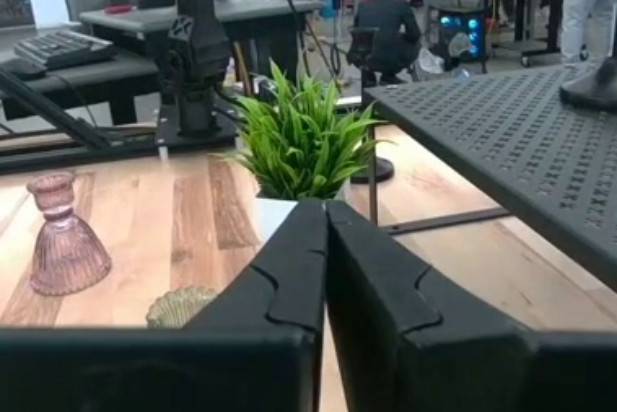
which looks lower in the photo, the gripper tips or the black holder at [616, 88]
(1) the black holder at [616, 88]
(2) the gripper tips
2
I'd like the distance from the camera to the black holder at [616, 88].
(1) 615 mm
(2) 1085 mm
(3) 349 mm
3
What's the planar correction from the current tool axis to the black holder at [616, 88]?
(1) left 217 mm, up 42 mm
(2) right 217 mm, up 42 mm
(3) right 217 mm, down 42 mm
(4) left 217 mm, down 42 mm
3
